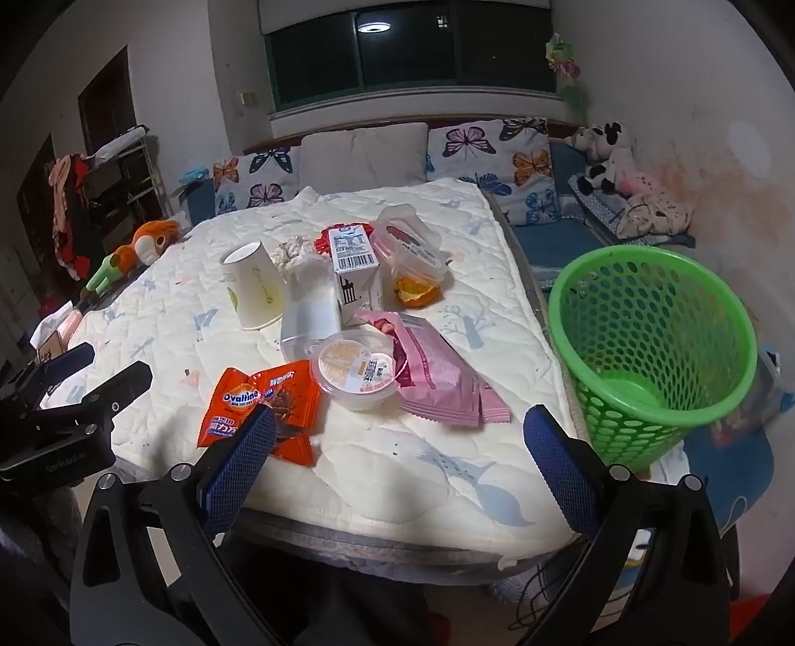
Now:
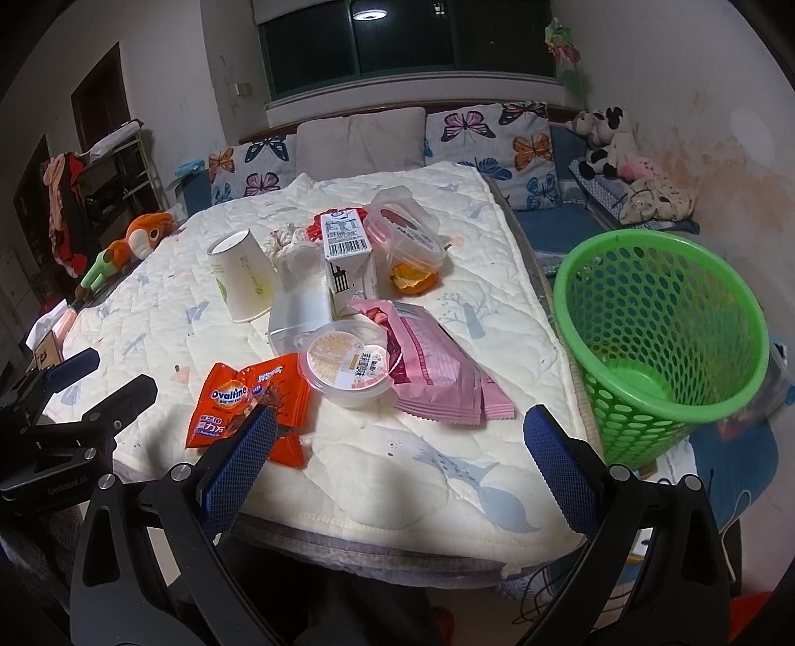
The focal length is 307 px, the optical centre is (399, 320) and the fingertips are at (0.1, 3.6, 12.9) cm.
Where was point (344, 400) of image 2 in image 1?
[352, 403]
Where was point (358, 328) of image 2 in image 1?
[365, 337]
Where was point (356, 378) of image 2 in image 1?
[364, 383]
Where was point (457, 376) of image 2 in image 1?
[457, 382]
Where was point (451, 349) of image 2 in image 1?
[452, 357]
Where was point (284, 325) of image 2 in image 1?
[294, 333]
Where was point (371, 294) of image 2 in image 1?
[377, 306]
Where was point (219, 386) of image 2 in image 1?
[231, 390]
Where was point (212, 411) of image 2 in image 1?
[224, 413]
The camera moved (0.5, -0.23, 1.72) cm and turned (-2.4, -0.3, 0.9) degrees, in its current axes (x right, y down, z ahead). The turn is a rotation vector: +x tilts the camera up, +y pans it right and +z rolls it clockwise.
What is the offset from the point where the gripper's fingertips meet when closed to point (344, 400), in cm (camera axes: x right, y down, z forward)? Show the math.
Match in image 1: (352, 403)
Lens distortion: too large to triangulate
Depth by eye: about 18.8 cm
Right of the camera: about -3.5 cm
Down from the camera: about 5.1 cm
From the fingertips = (right, down, depth) - fingertips = (-3.5, 5.1, 18.8) - (0.1, 3.6, 12.9) = (-3.6, 1.5, 5.9) cm
Is that point where the fingertips would close? no
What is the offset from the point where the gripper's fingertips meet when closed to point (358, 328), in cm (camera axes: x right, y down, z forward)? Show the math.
Match in image 1: (365, 337)
Lens distortion: small
Corrected for the turn = (365, 337) rotated by (2.4, 0.3, -0.9) degrees = (367, 325)
Disparity in x = 367 - 358 = 9 px, too small to triangulate
Depth by eye: about 22.2 cm
Right of the camera = (x - centre x) * depth / focal length = (358 - 399) * 22.2 / 307 = -3.0 cm
Down from the camera = (y - centre y) * depth / focal length = (328 - 320) * 22.2 / 307 = 0.6 cm
From the fingertips = (right, down, depth) - fingertips = (-3.0, 0.6, 22.2) - (0.1, 3.6, 12.9) = (-3.1, -3.0, 9.3) cm
Is that point where the fingertips would close? no
